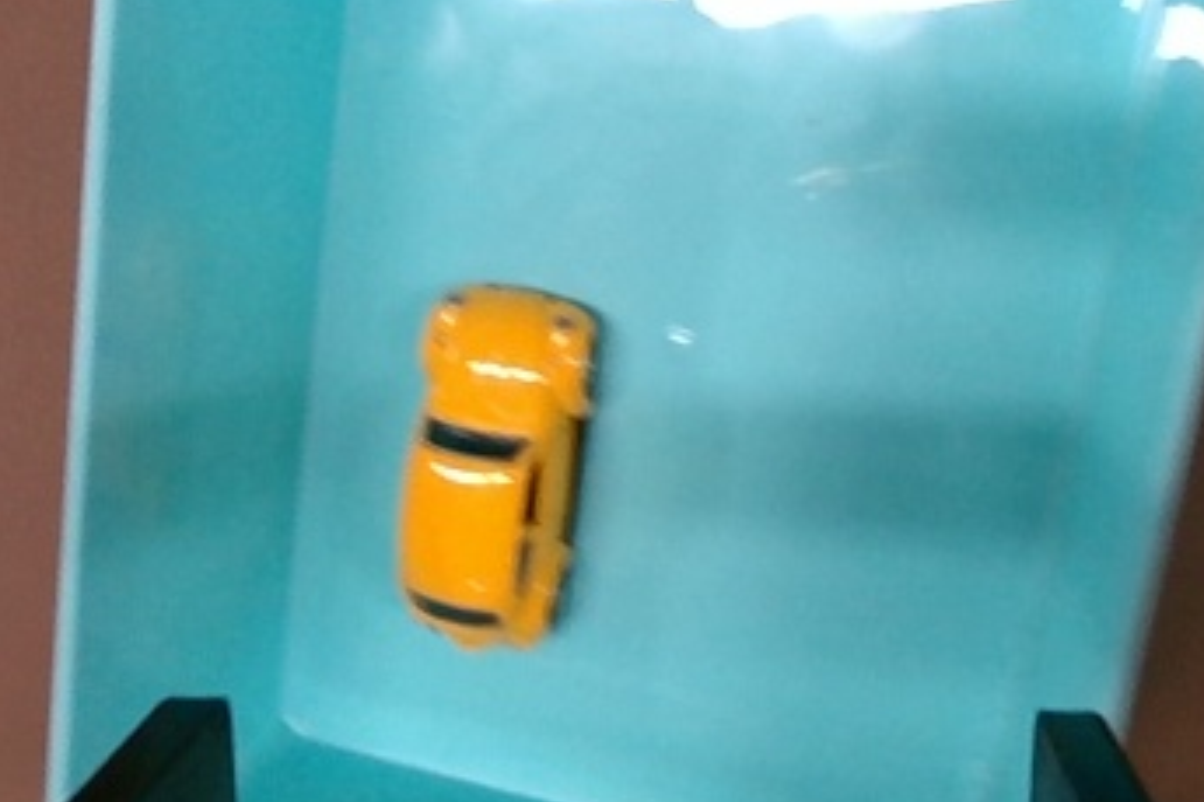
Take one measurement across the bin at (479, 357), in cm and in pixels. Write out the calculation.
Actual span ~ 24.5 cm
Endpoints: (79, 315), (1193, 433)
Span in pixels = sqrt((1193 - 79)**2 + (433 - 315)**2) = 1120 px
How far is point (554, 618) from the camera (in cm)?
40.9
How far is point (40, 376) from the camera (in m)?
0.429
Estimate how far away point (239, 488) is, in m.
0.385
